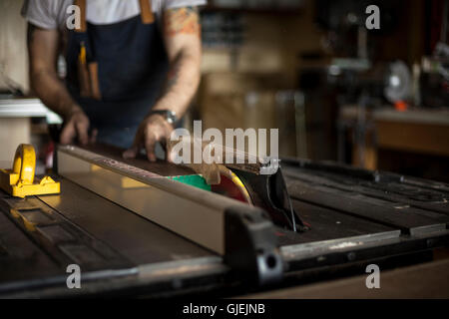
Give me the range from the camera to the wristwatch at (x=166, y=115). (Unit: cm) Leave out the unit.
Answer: 195.9
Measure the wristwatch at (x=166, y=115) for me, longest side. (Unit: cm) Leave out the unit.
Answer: 6.8
